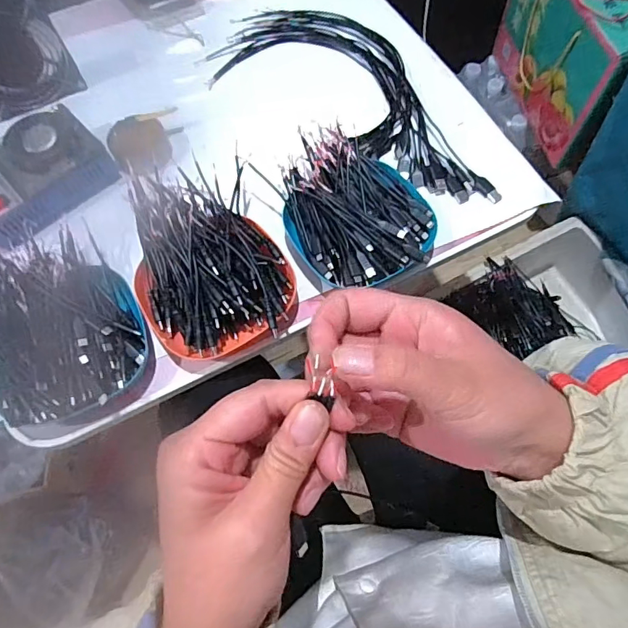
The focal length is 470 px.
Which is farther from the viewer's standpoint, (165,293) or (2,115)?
(2,115)

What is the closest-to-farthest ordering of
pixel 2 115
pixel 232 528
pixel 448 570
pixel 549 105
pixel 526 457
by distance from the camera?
pixel 232 528 → pixel 526 457 → pixel 448 570 → pixel 2 115 → pixel 549 105

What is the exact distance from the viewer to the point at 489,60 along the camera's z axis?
0.982 m

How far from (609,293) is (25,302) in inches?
36.10

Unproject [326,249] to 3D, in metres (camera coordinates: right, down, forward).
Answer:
(0.013, -0.063, 0.460)

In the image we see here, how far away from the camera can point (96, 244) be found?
1.532 feet

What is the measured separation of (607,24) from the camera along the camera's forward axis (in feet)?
2.220

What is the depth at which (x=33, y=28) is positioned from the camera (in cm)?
55.1

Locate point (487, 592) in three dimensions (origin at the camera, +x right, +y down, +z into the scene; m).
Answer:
(0.097, 0.155, 0.259)

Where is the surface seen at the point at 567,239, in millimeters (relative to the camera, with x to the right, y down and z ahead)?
(513, -151, 925)

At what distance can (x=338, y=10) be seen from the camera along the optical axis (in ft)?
2.082

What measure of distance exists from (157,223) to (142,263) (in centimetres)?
4.1

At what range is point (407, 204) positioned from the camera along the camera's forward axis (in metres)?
0.475

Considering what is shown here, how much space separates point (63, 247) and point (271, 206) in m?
0.209

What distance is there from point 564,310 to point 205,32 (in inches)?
33.83

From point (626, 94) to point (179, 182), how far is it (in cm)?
64.6

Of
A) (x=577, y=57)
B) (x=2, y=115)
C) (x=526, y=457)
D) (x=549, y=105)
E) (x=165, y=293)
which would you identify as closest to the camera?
(x=526, y=457)

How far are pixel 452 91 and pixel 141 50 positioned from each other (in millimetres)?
407

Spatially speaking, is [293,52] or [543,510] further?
[293,52]

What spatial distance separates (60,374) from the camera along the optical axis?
0.418m

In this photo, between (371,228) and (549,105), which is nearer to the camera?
(371,228)

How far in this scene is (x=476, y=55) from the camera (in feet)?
3.269

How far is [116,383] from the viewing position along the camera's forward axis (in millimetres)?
426
